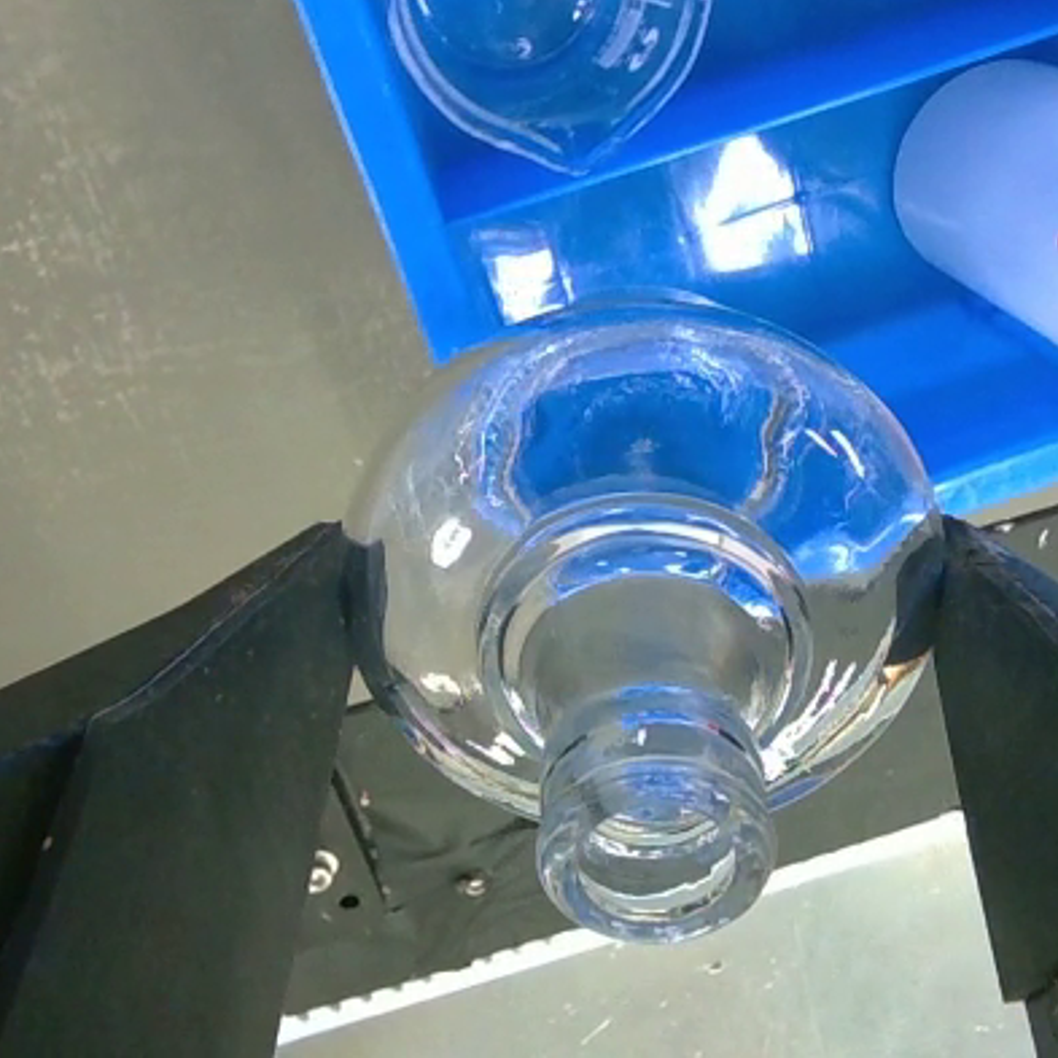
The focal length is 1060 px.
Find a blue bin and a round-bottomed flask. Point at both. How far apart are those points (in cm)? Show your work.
Blue bin: pixel (378, 173), depth ≈ 17.8 cm
Round-bottomed flask: pixel (639, 574), depth ≈ 11.8 cm
Offset across the image ≈ 7.3 cm
Depth offset = 17.8 − 11.8 = 6.0 cm
Total distance = √(offset across the image² + depth offset²) = √(7.3² + 6.0²) = 9.4 cm
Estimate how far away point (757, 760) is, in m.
0.11
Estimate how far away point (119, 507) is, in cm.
28.2
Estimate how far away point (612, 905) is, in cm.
10.5
